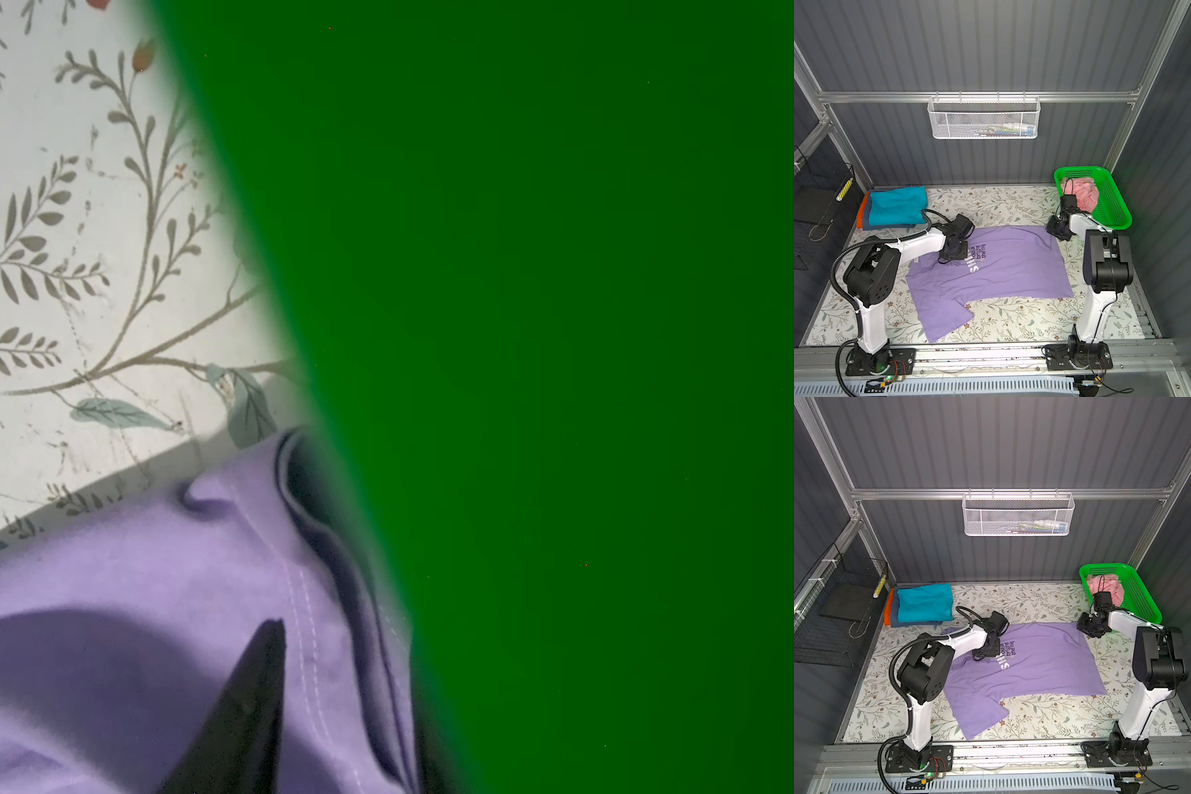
Is the gap between the fingertips and the hem at 308,619 smaller than 40 millimetres?
A: Yes
B: No
-> A: Yes
